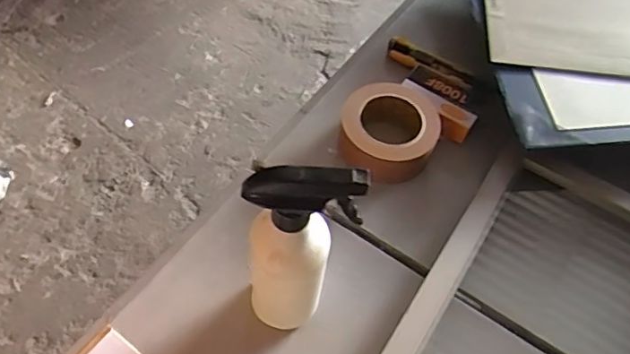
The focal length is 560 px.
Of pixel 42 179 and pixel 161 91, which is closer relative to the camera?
pixel 42 179

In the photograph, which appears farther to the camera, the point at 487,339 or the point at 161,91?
the point at 161,91

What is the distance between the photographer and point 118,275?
4.316ft

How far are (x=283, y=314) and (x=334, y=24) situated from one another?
4.850ft

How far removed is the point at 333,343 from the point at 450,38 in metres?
0.465

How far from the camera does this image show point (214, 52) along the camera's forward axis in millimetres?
1756

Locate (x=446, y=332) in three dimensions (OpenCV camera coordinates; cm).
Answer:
(13.1, 15.4, 55.4)

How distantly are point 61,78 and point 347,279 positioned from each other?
140.4 centimetres

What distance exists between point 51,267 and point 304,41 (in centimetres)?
101.9

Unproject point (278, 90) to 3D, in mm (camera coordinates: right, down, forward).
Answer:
(-112, -261, 1692)

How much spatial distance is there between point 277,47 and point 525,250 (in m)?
1.357

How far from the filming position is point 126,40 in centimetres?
177.5

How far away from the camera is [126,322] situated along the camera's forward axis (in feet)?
1.816

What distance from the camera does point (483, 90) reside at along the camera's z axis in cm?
75.0

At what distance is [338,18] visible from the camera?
186.3cm

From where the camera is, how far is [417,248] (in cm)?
62.0

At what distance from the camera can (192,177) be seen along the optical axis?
149.5 centimetres

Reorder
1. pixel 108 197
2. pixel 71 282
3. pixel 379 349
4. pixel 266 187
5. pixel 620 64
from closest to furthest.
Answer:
1. pixel 266 187
2. pixel 379 349
3. pixel 620 64
4. pixel 71 282
5. pixel 108 197

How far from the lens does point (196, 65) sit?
68.49 inches

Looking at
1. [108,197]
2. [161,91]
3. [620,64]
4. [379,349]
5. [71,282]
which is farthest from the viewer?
[161,91]

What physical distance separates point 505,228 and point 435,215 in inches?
3.15

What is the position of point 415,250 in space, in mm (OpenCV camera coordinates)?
(112, 82, 620)
